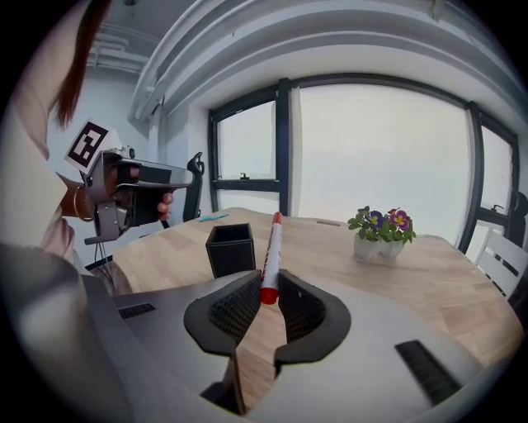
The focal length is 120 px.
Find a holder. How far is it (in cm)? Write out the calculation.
Pixel: (230, 248)
Endpoints: (207, 253), (254, 244)
Size in the image = √((254 − 207)² + (253 − 244)²) = 48 px
Actual size ≈ 8.6 cm
Depth = focal length × actual size / size in the image = 120 × 8.6 / 48 = 21.5 cm
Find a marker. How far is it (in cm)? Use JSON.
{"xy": [271, 254], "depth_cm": 12.2}
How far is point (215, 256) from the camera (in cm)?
20.9
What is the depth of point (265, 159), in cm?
106.6
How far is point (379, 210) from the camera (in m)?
0.732
